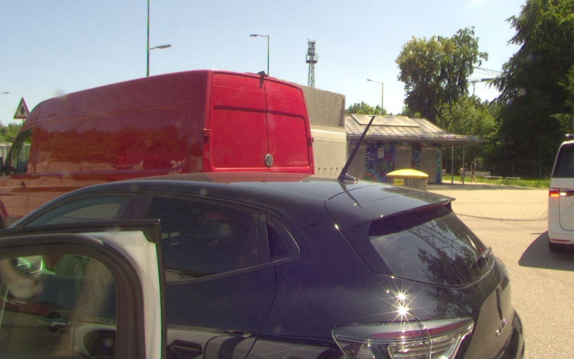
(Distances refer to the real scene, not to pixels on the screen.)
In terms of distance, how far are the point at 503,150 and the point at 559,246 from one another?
53.4 metres

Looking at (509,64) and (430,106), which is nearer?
(509,64)

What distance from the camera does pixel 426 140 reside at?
27.2m

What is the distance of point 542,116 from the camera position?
4554cm

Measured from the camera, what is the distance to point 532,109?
4522 centimetres

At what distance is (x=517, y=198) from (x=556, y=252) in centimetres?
1197

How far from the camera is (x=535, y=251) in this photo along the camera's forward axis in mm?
7423

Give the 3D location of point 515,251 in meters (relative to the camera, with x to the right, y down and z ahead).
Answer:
(4.10, 1.22, 7.73)

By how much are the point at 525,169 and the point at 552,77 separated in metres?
11.1

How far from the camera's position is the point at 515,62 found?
49.0 m

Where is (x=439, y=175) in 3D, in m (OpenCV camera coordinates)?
(10.28, -0.26, 29.31)

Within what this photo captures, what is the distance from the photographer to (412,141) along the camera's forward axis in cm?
2759

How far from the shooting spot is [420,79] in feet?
199

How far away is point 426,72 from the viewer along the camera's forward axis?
61448 mm

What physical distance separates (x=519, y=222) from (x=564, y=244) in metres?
5.19

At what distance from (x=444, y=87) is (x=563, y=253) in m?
60.7

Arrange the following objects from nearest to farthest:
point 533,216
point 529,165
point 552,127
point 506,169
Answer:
1. point 533,216
2. point 552,127
3. point 529,165
4. point 506,169

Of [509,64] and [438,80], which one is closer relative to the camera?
[509,64]

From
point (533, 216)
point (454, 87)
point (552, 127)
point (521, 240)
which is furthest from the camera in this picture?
point (454, 87)

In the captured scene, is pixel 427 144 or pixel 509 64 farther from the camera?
pixel 509 64

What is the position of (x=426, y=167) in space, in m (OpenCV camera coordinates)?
(9.47, -0.74, 29.31)

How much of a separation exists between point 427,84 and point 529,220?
177 ft

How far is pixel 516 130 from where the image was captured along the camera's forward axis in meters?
49.0
